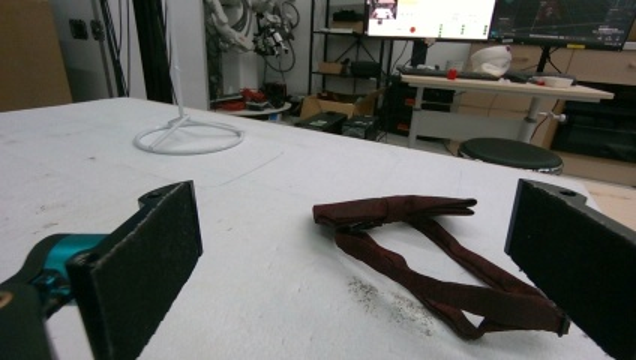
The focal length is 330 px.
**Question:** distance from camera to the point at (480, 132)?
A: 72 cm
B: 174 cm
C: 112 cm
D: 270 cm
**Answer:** B

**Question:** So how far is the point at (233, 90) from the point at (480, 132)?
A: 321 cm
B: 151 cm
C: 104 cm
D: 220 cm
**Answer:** D

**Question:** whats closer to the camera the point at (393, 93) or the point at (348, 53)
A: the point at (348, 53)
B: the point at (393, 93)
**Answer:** B

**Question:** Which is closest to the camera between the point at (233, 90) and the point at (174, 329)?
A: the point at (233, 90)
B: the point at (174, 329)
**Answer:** B

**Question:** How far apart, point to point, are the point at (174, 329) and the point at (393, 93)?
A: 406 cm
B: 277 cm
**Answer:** B

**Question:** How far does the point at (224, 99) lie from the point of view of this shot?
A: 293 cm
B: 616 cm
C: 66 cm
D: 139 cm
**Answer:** A

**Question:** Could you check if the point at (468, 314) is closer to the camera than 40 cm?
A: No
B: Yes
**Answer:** B

